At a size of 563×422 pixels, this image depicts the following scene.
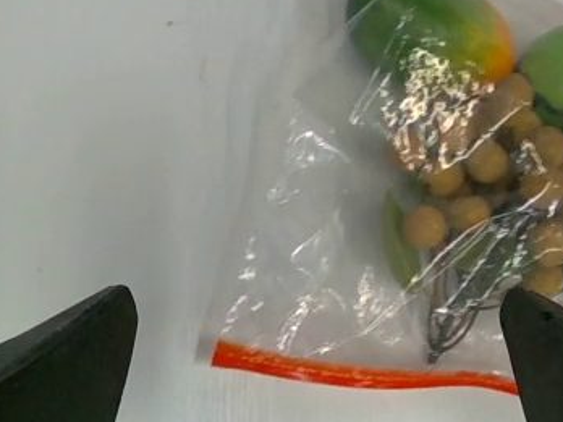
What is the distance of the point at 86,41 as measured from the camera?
350 millimetres

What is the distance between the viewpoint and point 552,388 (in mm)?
116

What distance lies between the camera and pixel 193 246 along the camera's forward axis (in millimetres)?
346

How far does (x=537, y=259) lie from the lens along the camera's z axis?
1.130ft

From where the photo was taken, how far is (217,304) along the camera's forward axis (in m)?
0.344

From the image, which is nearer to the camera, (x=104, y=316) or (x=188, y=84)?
(x=104, y=316)

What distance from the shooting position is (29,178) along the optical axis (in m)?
0.328

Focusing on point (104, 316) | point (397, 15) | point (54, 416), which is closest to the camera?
point (54, 416)

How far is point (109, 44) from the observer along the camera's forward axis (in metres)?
0.353

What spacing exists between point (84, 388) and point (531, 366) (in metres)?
0.090

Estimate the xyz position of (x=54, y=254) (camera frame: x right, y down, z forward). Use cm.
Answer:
(-11.3, 2.2, 32.5)

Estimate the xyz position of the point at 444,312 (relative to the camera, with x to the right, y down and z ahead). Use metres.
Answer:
(0.097, 0.060, 0.367)

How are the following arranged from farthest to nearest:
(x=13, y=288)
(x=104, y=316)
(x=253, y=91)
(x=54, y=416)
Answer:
(x=253, y=91) → (x=13, y=288) → (x=104, y=316) → (x=54, y=416)

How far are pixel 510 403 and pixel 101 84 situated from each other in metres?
0.309

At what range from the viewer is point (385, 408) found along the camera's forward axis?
0.361 metres

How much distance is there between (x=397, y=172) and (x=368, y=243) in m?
0.046

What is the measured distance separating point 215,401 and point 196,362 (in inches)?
0.90

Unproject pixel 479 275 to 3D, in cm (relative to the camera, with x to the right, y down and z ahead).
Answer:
(11.3, 3.7, 35.3)

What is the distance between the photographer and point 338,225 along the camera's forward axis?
374mm

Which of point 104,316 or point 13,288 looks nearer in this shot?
point 104,316

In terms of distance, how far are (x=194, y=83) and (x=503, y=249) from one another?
0.651ft

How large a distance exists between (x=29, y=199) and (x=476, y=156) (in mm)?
240
